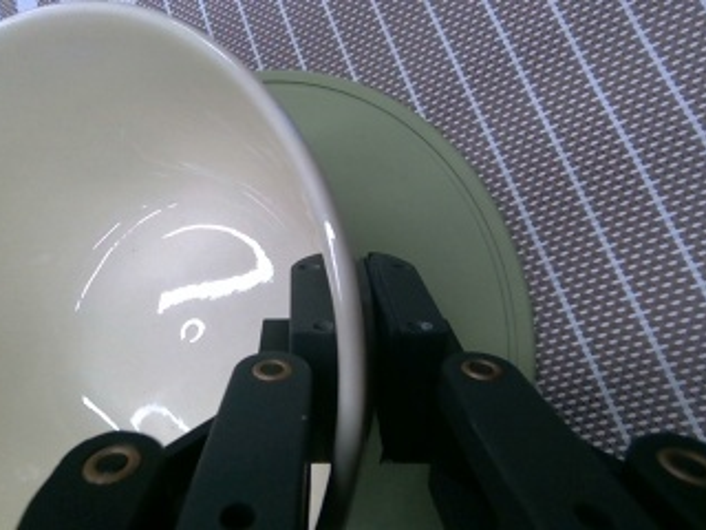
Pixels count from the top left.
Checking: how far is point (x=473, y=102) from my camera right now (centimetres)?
Roughly 12.8 cm.
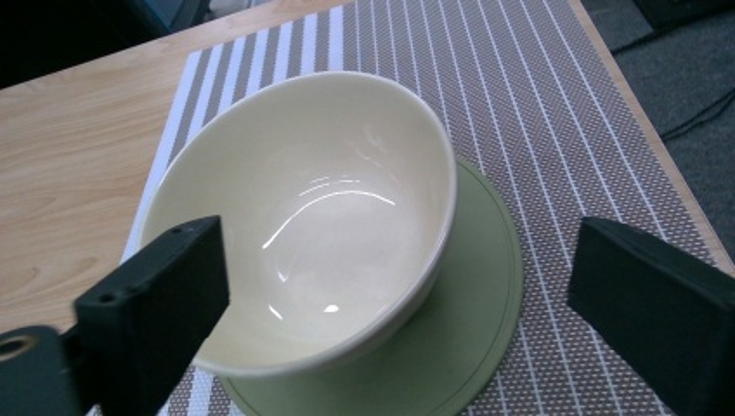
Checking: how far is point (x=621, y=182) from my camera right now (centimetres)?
Roughly 17.3 cm.
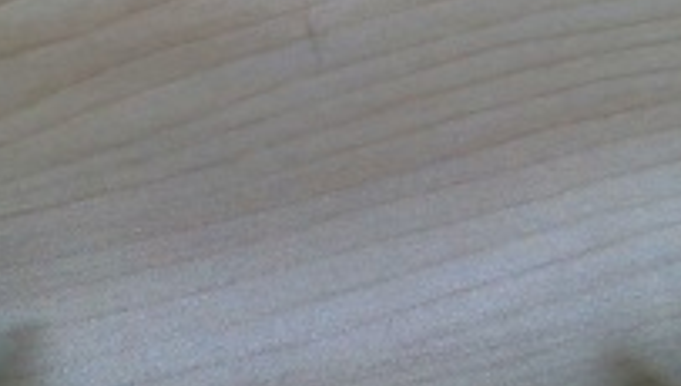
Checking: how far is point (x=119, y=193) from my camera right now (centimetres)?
Roughly 10.8 cm.
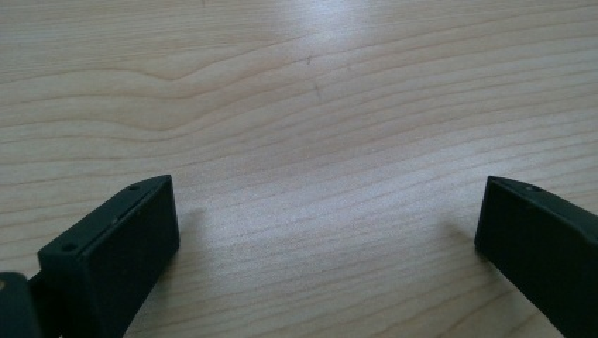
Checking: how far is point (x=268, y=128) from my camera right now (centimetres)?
Roughly 11.5 cm.
